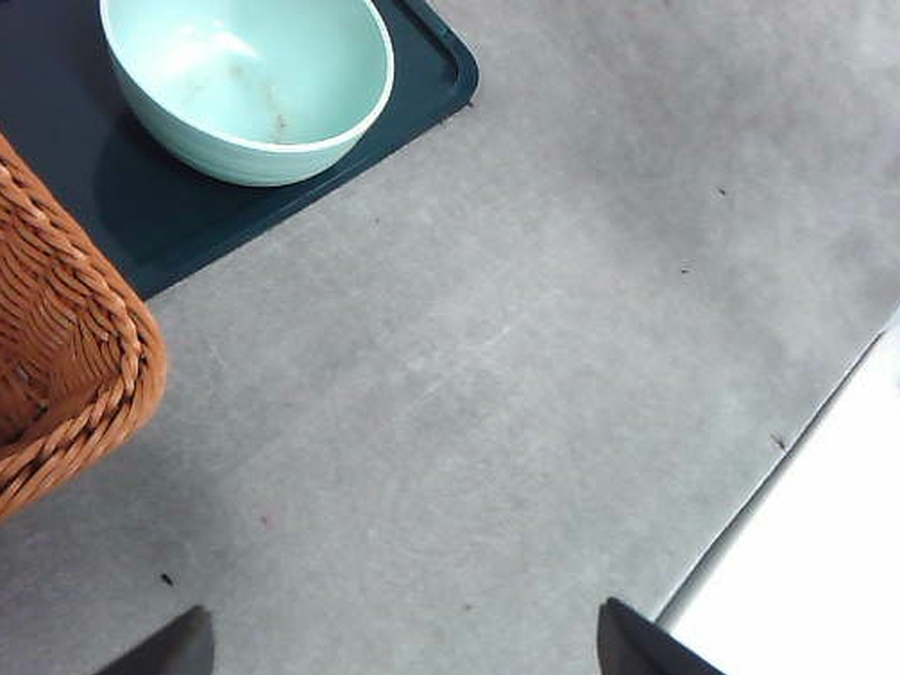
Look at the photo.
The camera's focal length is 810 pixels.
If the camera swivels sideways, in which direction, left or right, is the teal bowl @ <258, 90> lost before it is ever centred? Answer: right
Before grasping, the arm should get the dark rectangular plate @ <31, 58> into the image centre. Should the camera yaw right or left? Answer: left
